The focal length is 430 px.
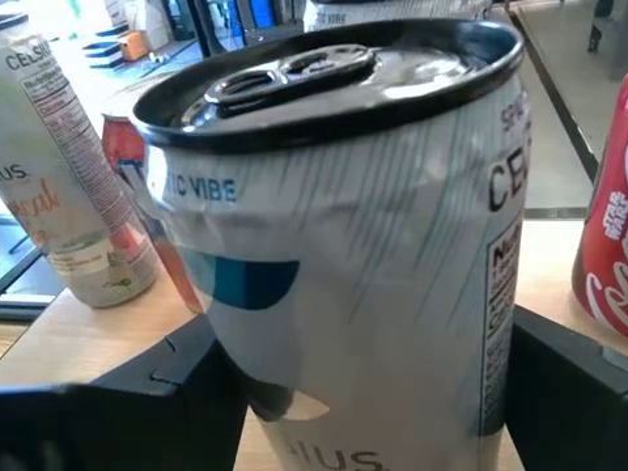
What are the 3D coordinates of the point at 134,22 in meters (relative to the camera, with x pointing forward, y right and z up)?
(4.721, -1.955, 2.322)

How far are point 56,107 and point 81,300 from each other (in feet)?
0.40

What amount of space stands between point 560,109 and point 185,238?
9.742 ft

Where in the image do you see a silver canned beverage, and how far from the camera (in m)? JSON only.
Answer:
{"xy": [343, 236], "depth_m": 0.053}

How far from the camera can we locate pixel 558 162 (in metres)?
2.07

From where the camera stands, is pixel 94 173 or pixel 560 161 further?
pixel 560 161

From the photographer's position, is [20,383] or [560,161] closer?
[20,383]

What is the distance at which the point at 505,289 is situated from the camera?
0.07 metres

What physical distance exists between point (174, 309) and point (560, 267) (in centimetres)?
22.0

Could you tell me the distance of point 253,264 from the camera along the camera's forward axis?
2.29 inches

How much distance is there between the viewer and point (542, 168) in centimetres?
205.2

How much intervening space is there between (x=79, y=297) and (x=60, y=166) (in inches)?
3.65

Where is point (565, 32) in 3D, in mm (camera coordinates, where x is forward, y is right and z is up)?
(3397, 2099, 1696)

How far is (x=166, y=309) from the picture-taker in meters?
0.26

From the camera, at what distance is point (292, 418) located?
7.4 cm

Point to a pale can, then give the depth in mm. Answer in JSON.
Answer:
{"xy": [42, 170], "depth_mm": 207}

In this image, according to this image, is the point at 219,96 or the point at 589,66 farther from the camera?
the point at 589,66

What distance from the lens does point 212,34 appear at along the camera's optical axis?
364.0 centimetres

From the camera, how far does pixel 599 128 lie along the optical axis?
2237mm
